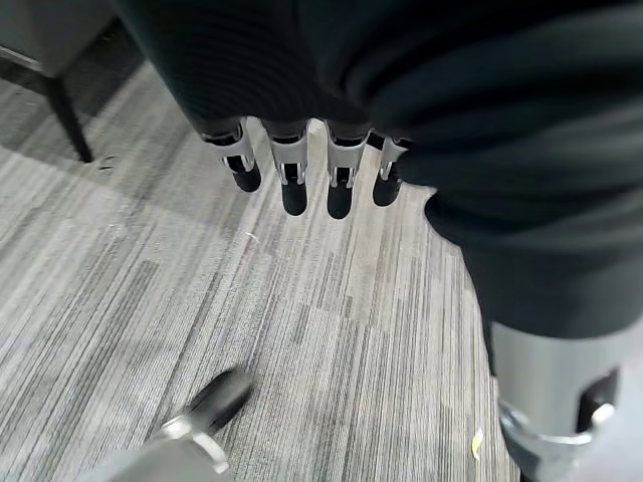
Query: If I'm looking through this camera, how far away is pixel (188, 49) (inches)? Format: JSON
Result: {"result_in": 2.5}
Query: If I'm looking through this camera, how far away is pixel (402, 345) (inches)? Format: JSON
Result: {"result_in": 30.3}
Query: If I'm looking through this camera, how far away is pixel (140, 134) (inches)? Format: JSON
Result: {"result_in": 27.4}
